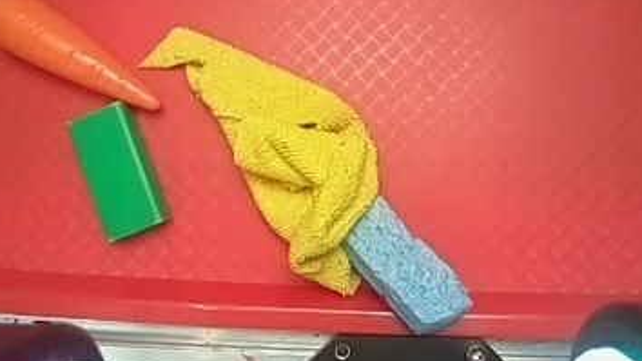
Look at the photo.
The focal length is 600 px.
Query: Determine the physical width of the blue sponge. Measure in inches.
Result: 1 in
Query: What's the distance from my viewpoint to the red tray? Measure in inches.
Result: 11 in
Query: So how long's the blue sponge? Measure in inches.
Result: 2 in
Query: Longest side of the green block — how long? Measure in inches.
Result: 2 in
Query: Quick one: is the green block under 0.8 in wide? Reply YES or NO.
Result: NO
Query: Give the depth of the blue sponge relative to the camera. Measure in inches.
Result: 10 in
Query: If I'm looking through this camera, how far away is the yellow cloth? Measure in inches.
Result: 10 in
